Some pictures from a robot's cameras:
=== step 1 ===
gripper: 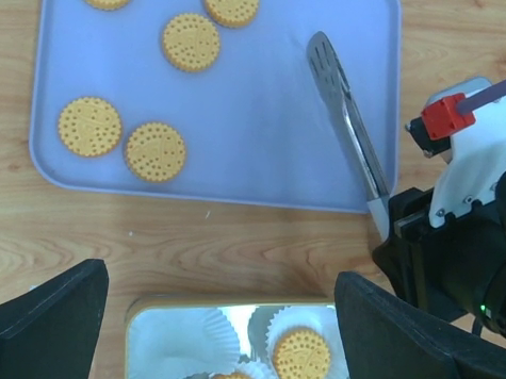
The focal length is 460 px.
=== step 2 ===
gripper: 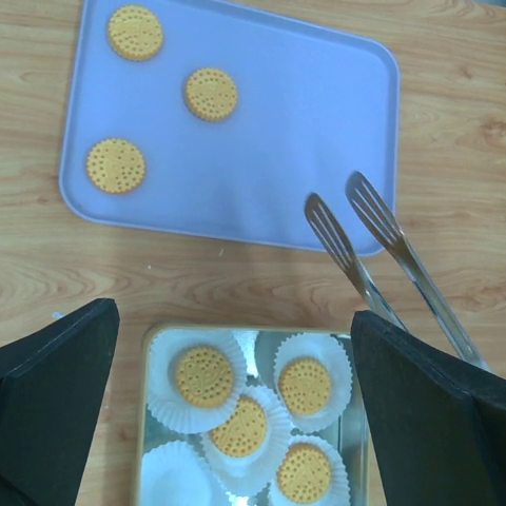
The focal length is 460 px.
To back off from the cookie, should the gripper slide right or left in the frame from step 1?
Right
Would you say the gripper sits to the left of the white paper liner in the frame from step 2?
Nope
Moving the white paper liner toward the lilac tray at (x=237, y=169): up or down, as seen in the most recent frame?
Up
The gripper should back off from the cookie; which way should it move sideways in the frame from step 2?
Right
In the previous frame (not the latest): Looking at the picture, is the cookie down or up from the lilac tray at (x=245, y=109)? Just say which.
Up
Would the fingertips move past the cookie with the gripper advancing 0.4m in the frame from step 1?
Yep
